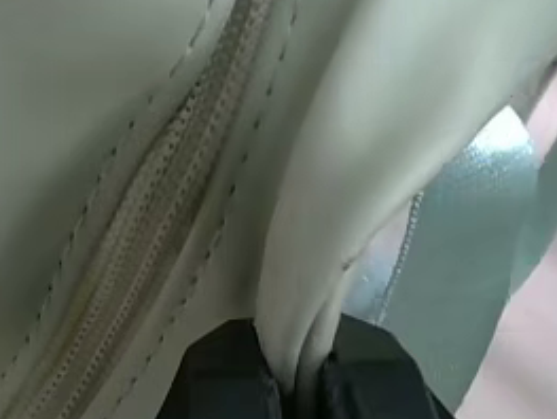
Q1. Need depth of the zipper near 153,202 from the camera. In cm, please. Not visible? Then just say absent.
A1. 9.7 cm

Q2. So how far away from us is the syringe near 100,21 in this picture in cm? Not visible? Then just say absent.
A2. absent

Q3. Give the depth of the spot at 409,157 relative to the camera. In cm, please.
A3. 8.7 cm

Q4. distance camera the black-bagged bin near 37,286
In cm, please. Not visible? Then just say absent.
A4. absent

